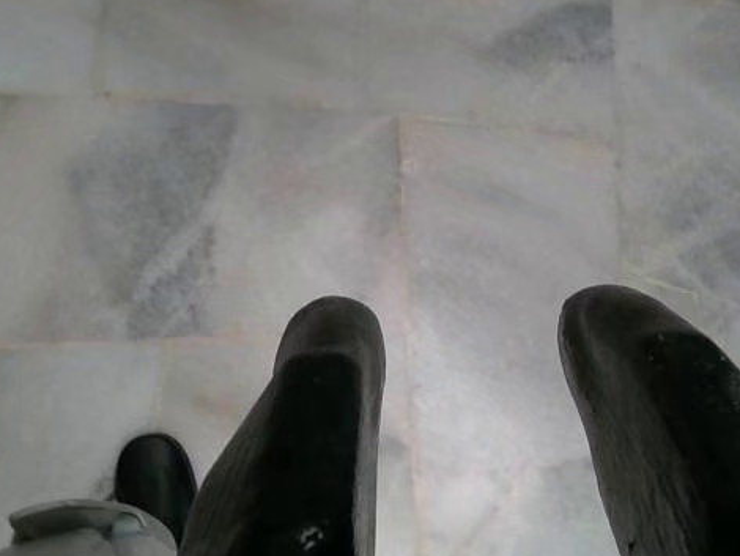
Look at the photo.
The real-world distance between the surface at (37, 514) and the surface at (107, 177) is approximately 41.5 cm.
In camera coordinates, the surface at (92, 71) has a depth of 67.0 cm.
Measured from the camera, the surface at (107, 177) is 65.3 cm away.
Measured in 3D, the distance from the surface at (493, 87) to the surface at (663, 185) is 24.9 cm.
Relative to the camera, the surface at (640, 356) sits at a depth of 7.3 cm.
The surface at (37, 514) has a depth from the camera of 31.4 cm.
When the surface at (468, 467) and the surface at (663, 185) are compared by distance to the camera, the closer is the surface at (468, 467).
